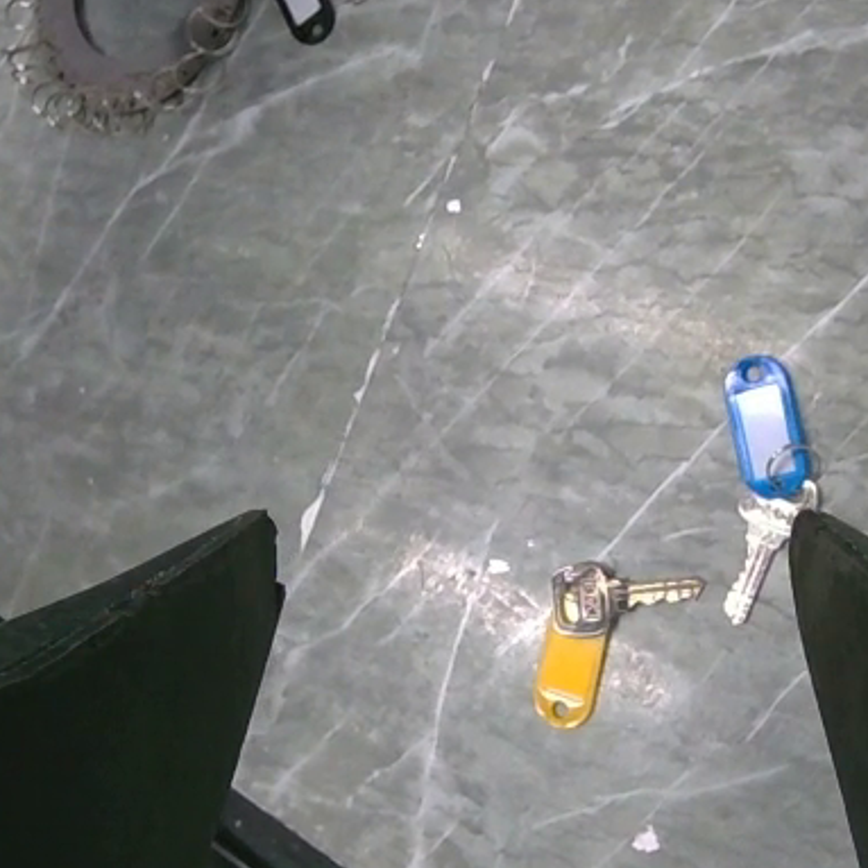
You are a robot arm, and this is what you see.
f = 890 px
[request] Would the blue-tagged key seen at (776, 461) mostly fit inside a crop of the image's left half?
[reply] no
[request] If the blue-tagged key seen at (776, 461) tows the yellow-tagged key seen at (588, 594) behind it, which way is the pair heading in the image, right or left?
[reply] right
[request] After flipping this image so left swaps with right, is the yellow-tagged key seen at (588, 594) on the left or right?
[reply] left
